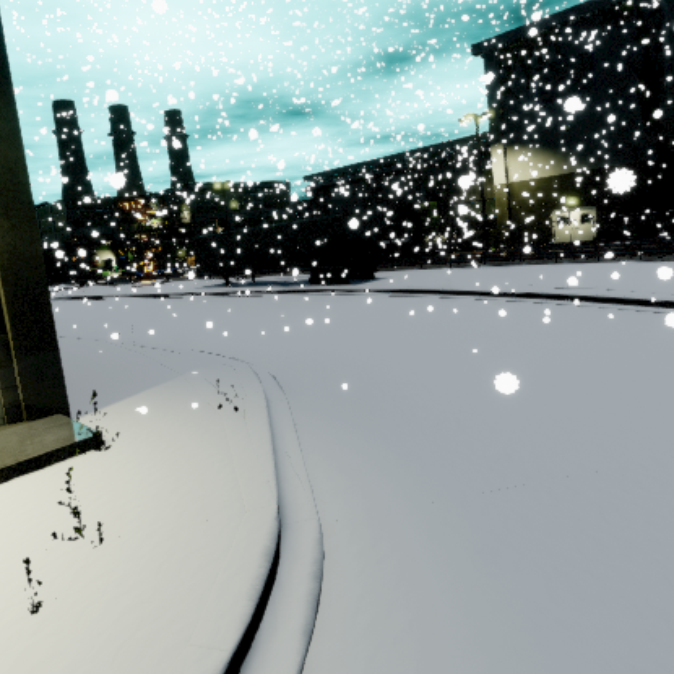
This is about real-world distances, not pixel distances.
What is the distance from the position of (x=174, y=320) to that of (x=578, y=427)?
1884 centimetres

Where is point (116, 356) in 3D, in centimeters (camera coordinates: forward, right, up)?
(1453, -629, -52)

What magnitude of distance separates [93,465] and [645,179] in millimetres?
37473

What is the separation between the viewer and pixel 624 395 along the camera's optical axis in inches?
324

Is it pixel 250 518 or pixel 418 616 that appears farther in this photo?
pixel 250 518

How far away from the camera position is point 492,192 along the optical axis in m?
43.0

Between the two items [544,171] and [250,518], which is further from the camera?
[544,171]

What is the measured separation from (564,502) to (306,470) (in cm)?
291

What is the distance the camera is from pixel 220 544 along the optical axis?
488cm

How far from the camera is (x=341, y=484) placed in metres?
6.34

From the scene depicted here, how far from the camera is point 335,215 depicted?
2611 centimetres

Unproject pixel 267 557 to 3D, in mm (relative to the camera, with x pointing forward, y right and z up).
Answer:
(4585, -608, -1864)

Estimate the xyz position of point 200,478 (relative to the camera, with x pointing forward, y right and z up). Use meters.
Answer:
(6.25, -1.63, -1.65)

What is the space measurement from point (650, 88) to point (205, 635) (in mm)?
39274

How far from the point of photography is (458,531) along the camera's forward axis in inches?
205

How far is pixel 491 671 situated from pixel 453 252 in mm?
36767

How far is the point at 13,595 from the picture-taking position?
4.44m

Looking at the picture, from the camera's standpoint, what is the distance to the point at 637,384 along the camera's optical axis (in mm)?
8652

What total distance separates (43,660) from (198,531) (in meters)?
1.61

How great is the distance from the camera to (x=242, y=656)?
3794 mm

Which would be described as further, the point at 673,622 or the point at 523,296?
the point at 523,296

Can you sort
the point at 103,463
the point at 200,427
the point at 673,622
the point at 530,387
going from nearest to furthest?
1. the point at 673,622
2. the point at 103,463
3. the point at 200,427
4. the point at 530,387

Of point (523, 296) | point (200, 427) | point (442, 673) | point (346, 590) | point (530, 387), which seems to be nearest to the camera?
point (442, 673)
